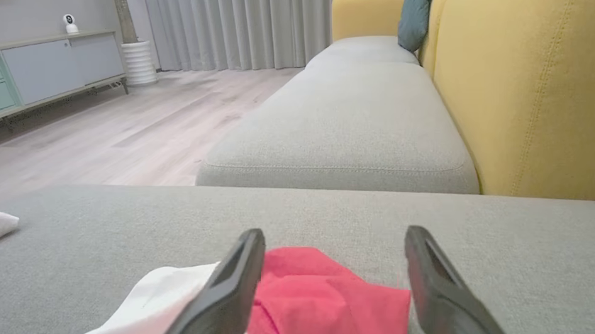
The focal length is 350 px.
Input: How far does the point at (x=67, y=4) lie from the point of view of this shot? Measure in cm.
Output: 306.8 centimeters
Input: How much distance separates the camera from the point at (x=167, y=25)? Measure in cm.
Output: 407.5 centimeters
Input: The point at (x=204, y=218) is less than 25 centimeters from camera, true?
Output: no
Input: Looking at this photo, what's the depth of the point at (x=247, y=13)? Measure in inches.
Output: 150.2 inches
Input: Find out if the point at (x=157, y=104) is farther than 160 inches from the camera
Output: no
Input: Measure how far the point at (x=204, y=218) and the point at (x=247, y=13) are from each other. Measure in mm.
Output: 3766 millimeters
